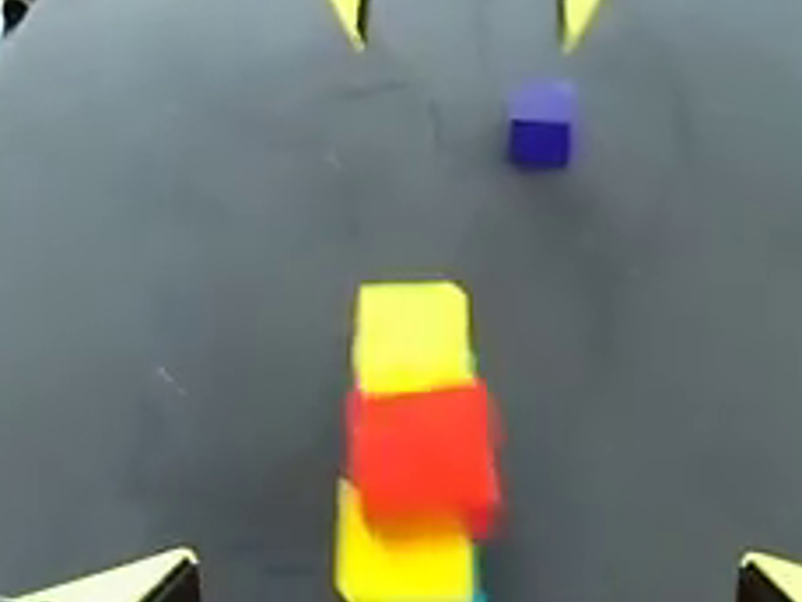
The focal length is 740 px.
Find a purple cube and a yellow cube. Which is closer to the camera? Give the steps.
Purple cube: at (544, 106), depth ~ 35.2 cm
Yellow cube: at (418, 568), depth ~ 17.3 cm
Depths: 17.3 < 35.2
Closer: yellow cube
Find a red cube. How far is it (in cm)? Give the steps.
Pixel: (418, 446)
Opposite edges: (348, 460), (495, 460)
Apparent size = 495 - 348 = 147 px
Real size ~ 3.2 cm
Depth = focal length * real size / apparent size = 740 * 3.2 / 147 = 16.1 cm
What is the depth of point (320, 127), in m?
0.397
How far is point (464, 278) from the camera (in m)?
0.334
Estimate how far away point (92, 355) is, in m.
0.317
